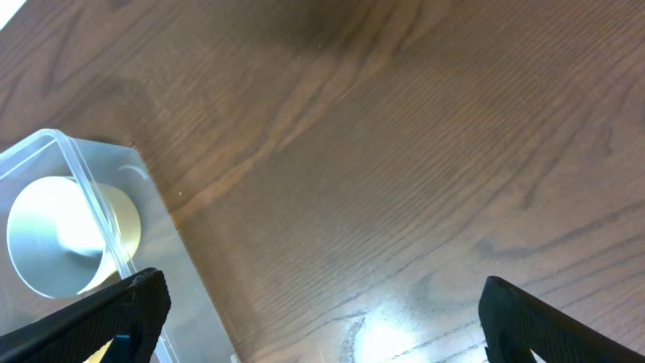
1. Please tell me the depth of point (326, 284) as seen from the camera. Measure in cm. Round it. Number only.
33
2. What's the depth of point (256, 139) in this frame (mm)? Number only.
337
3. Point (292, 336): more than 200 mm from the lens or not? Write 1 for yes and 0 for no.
1
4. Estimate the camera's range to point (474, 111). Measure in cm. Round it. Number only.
29
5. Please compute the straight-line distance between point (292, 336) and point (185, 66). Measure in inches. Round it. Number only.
12
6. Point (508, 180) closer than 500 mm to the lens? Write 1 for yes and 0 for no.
1
